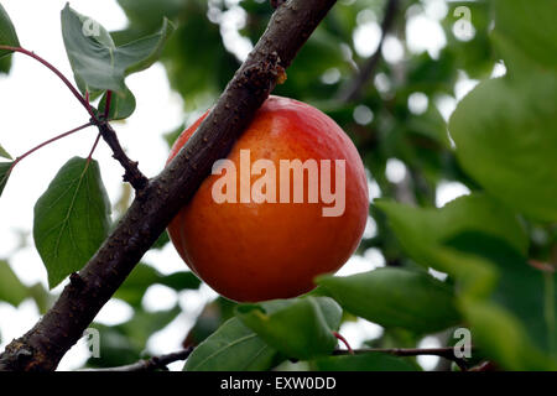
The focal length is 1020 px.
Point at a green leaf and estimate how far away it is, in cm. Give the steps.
Pixel: (451, 224)
Edge pixels: (392, 229), (520, 224)
Size in the image = sqrt((520 - 392)^2 + (229 - 224)^2) = 128 px
Physical size ≈ 2.7 cm
Depth = focal length * physical size / size in the image = 1020 * 2.7 / 128 = 21.5 cm
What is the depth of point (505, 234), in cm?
21.5
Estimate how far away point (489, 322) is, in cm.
18.9
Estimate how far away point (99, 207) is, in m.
0.316
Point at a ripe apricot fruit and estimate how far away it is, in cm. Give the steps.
Pixel: (282, 218)
Edge pixels: (211, 285), (339, 129)
Size in the image = sqrt((339 - 211)^2 + (285 - 129)^2) = 202 px
Physical size ≈ 5.5 cm
Depth = focal length * physical size / size in the image = 1020 * 5.5 / 202 = 27.8 cm
